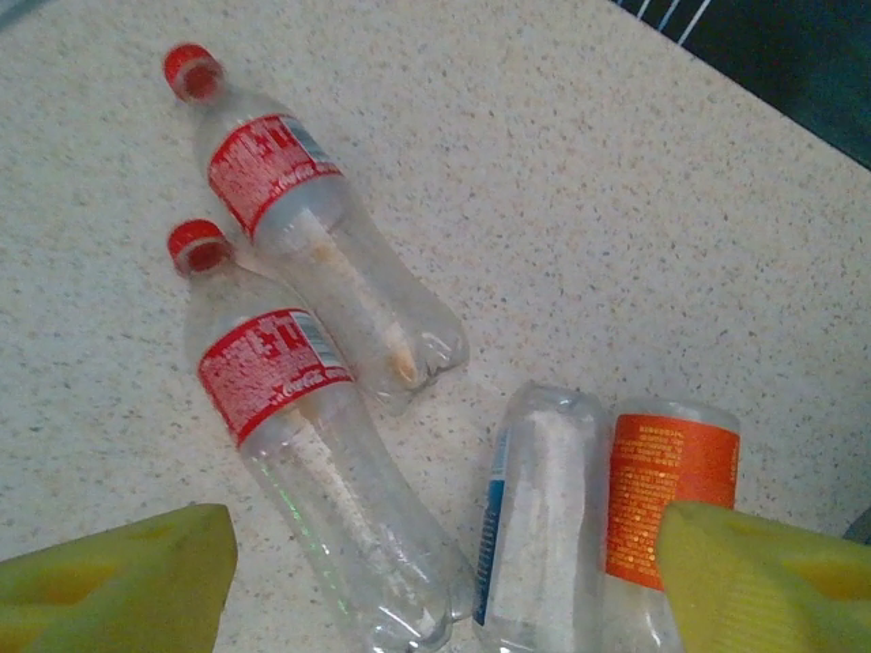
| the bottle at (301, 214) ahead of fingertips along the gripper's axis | 19.2 centimetres. |
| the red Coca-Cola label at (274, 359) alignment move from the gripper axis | Left: 7.6 centimetres / down: 4.5 centimetres. |
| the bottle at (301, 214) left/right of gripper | Left. |
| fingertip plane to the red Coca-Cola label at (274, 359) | 14.1 centimetres. |
